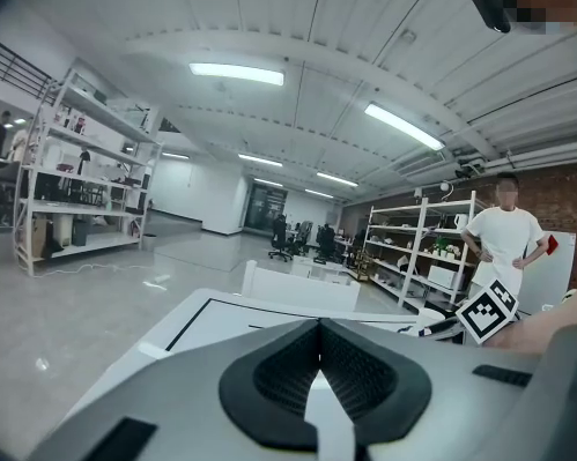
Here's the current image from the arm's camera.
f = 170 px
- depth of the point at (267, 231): 5.46 m
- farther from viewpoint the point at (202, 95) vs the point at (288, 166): the point at (288, 166)
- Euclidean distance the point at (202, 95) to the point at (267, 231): 3.86 m
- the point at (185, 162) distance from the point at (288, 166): 3.21 m
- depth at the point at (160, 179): 4.96 m
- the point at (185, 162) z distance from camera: 5.01 m
